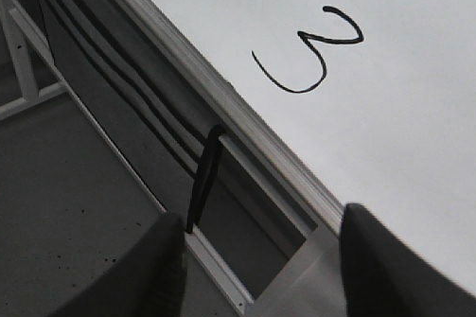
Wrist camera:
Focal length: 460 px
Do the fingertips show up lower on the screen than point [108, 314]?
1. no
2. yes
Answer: 1
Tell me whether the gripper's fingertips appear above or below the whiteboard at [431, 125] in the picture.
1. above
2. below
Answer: 2
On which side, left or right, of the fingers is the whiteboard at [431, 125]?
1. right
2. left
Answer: 1
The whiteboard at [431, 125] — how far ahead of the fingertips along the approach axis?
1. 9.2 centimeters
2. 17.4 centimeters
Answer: 2
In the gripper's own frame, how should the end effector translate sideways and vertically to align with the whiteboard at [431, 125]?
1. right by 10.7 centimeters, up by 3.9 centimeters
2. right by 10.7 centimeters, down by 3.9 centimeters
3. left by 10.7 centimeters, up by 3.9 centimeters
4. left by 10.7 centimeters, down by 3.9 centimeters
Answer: 2
